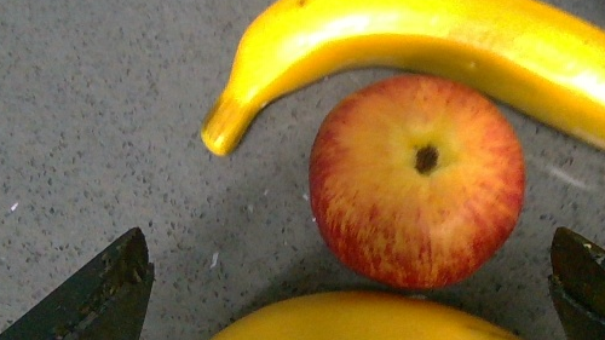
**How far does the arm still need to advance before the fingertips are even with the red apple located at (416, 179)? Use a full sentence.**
Moving straight along its axis, the tool tip reaches the level of the red apple located at (416, 179) after 3.5 cm.

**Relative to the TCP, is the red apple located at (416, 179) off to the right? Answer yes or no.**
Yes

